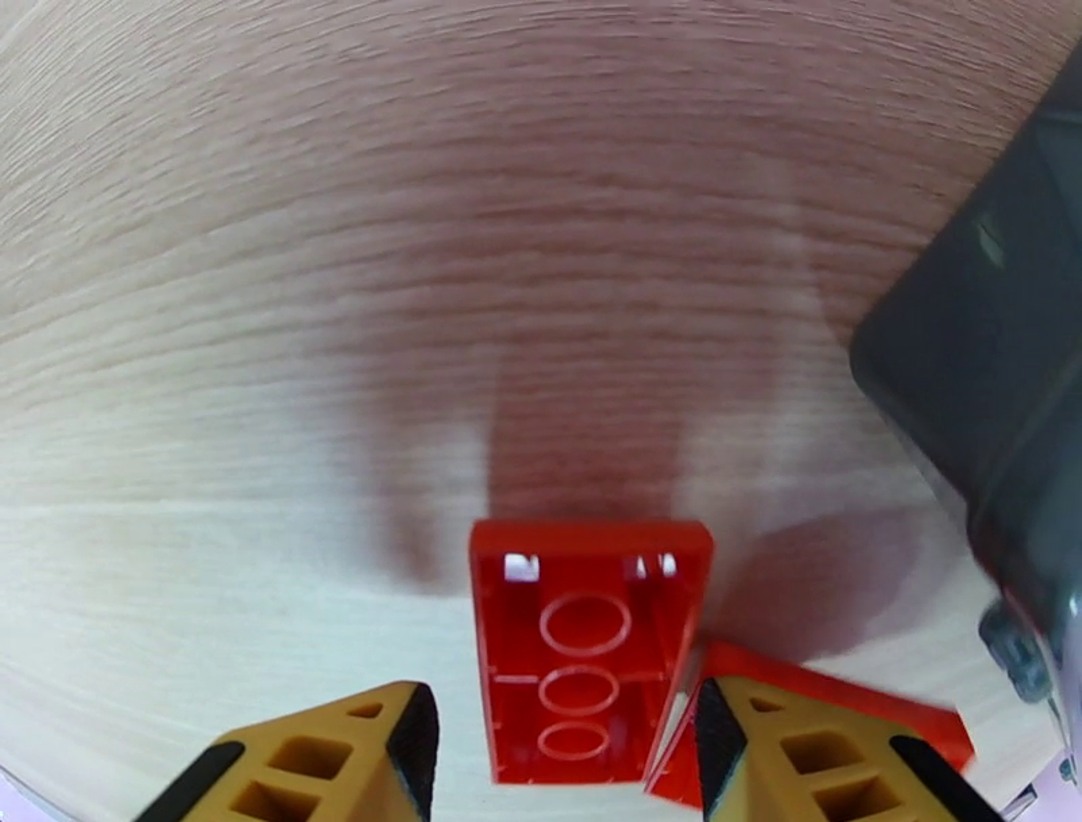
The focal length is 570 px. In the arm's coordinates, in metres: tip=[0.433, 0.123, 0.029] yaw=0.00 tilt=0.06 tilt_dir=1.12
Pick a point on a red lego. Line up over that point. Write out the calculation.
Red lego: pixel (590, 669)
Where the gripper would land: (572, 708)
Gap right in the picture ~ 0.002 m
Gap up in the picture ~ 0.014 m
Picture right, in the arm's axes = (cos(yaw), sin(yaw)) = (cos(0.00), sin(0.00)) = (1.000, 0.000)
Picture up, in the arm's axes = (-sin(yaw), cos(yaw)) = (0.000, 1.000)
Move = gap right * picture right + gap up * picture up = 0.002 * (1.000, 0.000) + 0.014 * (0.000, 1.000) = (0.002, 0.014) m
New position = tip + move = (0.433, 0.123) + (0.002, 0.014) = (0.435, 0.137) m
Distance to move = sqrt(0.002**2 + 0.014**2) = 0.014 m
Lined up already (within 0.02 m)? 0.014 < 0.02, so yes
